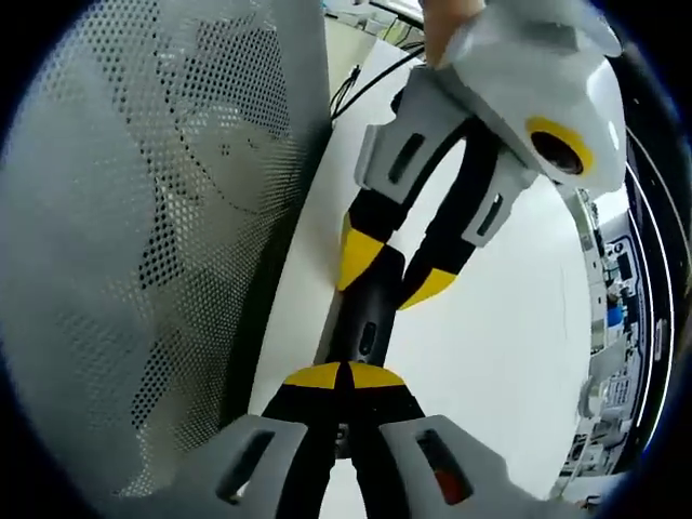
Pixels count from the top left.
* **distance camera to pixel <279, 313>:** 14 cm
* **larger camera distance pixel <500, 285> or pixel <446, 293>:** pixel <500, 285>
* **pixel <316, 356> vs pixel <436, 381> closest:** pixel <316, 356>
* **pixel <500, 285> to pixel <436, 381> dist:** 15 cm
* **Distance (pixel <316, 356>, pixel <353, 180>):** 14 cm
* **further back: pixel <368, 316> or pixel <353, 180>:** pixel <353, 180>
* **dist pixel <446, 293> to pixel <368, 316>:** 9 cm
